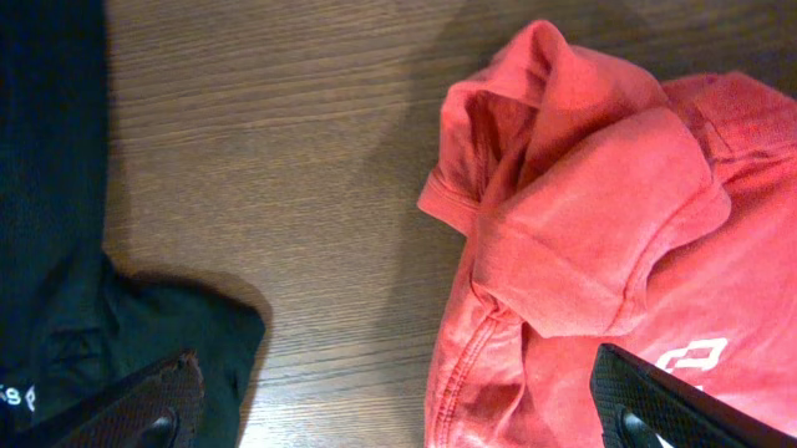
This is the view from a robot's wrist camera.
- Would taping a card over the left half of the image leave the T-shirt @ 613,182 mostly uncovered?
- yes
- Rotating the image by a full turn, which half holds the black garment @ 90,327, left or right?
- left
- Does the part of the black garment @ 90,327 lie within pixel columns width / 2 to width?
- no
